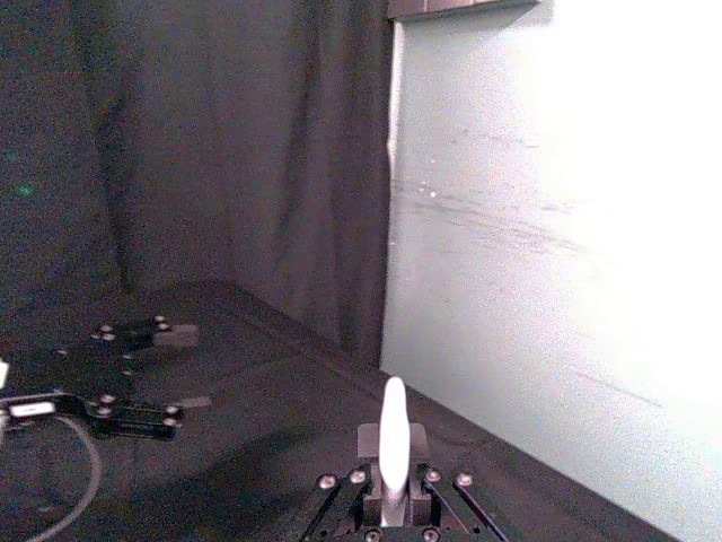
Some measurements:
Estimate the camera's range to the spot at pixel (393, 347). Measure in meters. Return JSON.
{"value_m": 0.982}
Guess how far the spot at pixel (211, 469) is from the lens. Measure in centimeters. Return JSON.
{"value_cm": 40.1}
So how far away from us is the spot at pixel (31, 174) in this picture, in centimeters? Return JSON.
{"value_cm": 63.5}
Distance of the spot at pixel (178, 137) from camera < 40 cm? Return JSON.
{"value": false}
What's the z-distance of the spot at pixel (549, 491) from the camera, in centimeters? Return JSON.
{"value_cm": 38.7}
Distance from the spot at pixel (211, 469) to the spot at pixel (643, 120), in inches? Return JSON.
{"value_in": 25.6}
